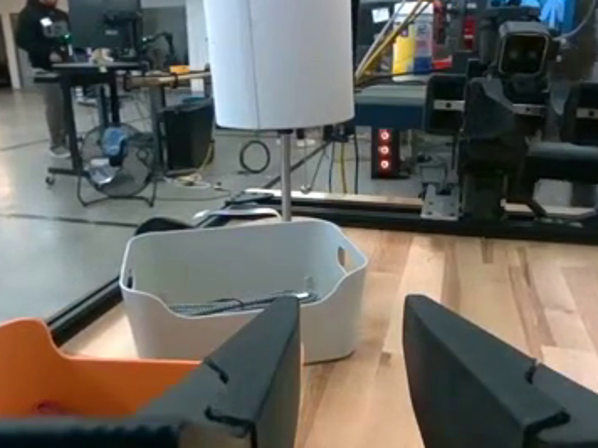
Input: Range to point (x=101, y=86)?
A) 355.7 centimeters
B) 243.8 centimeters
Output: A
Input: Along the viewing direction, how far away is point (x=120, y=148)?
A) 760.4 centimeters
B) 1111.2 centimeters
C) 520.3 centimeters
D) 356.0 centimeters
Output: D
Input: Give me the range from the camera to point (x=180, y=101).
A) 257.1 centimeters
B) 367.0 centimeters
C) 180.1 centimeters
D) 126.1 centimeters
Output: B
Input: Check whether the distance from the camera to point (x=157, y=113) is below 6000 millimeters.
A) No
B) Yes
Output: B
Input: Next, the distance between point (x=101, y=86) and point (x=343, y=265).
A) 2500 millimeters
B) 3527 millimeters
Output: B
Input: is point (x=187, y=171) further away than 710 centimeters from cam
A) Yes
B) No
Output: B
